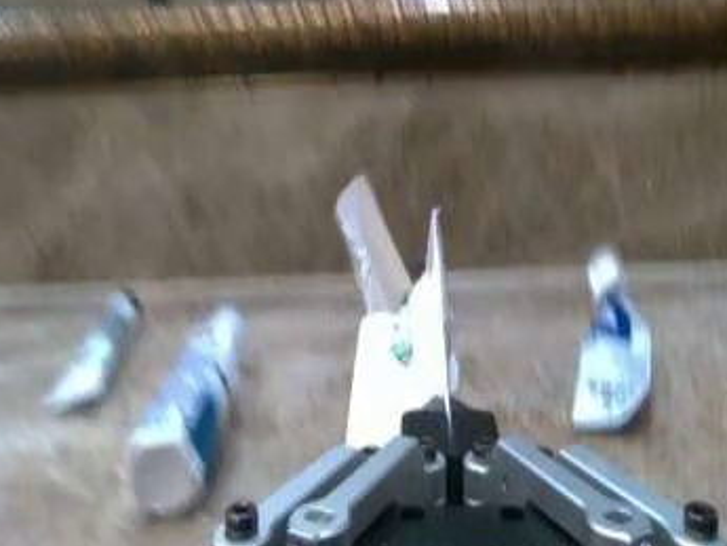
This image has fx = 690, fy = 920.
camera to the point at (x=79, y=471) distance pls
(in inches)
15.8 in.

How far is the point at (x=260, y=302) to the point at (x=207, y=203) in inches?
3.1 in.

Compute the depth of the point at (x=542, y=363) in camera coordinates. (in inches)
18.3 in.

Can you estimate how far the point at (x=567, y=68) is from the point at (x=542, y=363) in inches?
7.6 in.

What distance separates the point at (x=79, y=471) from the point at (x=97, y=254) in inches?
9.2 in.

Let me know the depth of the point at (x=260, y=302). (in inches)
22.5 in.

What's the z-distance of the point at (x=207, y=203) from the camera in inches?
23.1 in.

